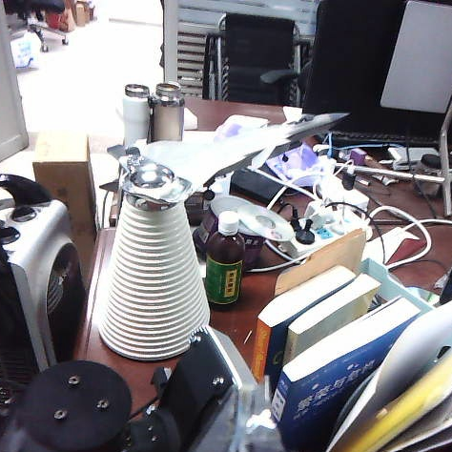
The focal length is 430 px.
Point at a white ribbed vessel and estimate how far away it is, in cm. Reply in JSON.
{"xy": [157, 302], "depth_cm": 60.6}
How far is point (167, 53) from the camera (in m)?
2.526
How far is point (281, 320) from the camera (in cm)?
43.6
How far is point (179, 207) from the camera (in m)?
0.572
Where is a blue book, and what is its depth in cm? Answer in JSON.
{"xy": [317, 383], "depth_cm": 40.2}
